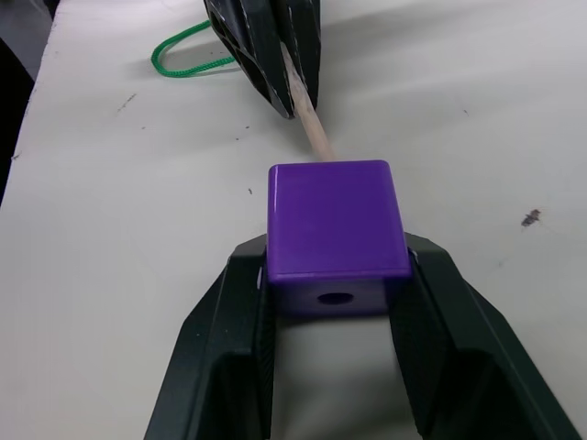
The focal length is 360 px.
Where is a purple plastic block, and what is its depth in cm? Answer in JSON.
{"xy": [337, 252], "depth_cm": 7.2}
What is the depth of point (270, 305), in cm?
7.2
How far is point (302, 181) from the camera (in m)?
0.081
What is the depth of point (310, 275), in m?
0.070
